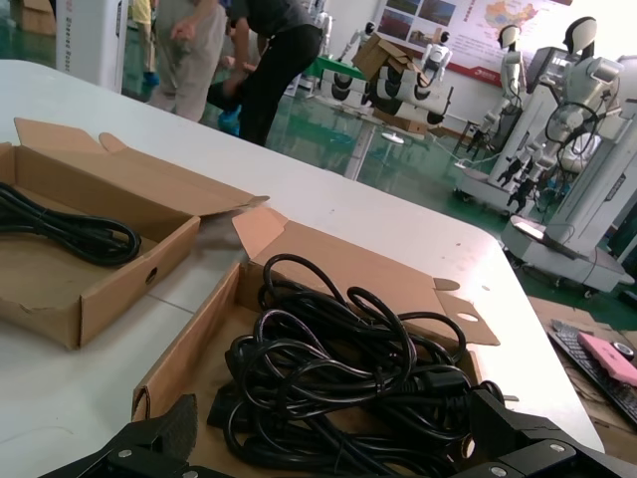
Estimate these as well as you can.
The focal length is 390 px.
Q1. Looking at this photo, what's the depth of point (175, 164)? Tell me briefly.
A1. Approximately 0.67m.

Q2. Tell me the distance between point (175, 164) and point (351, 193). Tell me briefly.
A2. 0.34m or so.

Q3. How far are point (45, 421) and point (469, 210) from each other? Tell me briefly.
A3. ~3.26m

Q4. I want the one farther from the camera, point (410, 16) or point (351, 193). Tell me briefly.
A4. It would be point (410, 16).

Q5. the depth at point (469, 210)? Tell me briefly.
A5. Close to 3.18m.

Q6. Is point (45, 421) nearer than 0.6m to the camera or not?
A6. Yep.

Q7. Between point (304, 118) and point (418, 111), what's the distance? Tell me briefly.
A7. ~2.85m

